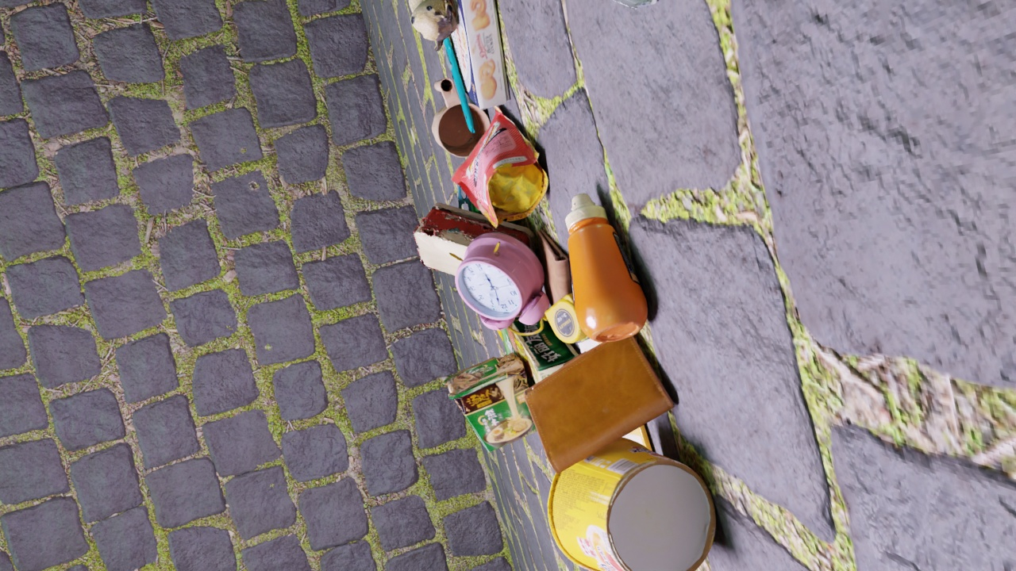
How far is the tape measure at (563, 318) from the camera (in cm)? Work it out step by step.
Edge pixels: (559, 300), (575, 343)
Physical size ≈ 5.7 cm
Size in the image = √((575 − 559)² + (343 − 300)²) = 46 px
Focal length ≈ 730 px
Depth = focal length × physical size ÷ size in the image = 730 × 5.7 ÷ 46 = 90.5 cm
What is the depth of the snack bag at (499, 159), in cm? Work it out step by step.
Edge pixels: (475, 145), (536, 206)
Physical size ≈ 11.6 cm
Size in the image = √((536 − 475)² + (206 − 145)²) = 86 px
Depth = focal length × physical size ÷ size in the image = 730 × 11.6 ÷ 86 = 98.5 cm
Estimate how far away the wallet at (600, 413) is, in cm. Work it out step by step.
Edge pixels: (538, 432), (652, 366)
Physical size ≈ 13.1 cm
Size in the image = √((652 − 538)² + (432 − 366)²) = 132 px
Depth = focal length × physical size ÷ size in the image = 730 × 13.1 ÷ 132 = 72.4 cm
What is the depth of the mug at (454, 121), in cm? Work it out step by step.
Edge pixels: (434, 83), (484, 133)
Physical size ≈ 11.2 cm
Size in the image = √((484 − 434)² + (133 − 83)²) = 71 px
Depth = focal length × physical size ÷ size in the image = 730 × 11.2 ÷ 71 = 115.2 cm
